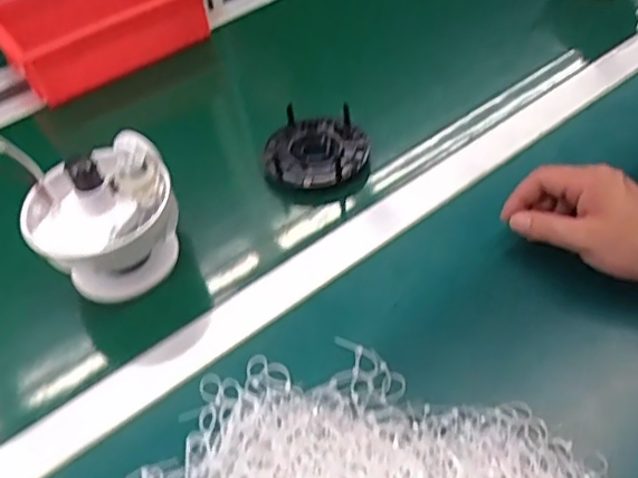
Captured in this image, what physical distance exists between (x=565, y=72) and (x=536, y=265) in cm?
32.1

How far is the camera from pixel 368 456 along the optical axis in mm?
401

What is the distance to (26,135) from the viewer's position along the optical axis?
31.74 inches

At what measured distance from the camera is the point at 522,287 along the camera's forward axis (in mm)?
497

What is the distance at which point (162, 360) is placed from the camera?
538mm

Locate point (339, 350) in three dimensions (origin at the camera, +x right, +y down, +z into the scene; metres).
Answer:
(0.015, 0.082, 0.485)

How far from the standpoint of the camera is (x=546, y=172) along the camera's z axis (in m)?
0.491

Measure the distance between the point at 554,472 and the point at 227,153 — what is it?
726mm

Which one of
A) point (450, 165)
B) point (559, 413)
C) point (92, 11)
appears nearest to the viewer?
point (559, 413)

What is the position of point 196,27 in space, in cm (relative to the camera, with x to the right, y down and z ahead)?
(-14.4, -24.7, 76.9)

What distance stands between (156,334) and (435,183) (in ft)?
1.005

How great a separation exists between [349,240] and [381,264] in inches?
2.78

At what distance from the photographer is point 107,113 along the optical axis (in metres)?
0.920

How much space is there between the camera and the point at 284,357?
1.588ft

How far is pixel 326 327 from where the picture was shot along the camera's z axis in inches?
19.60

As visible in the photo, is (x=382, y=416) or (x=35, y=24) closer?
(x=382, y=416)

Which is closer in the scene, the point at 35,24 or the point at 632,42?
the point at 632,42

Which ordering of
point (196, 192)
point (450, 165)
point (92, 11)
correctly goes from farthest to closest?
point (196, 192)
point (92, 11)
point (450, 165)

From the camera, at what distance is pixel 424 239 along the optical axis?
544 mm

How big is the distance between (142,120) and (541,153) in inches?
22.83

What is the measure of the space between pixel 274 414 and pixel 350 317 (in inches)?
3.91

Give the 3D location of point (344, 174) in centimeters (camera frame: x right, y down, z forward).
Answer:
(2.3, -5.8, 59.4)
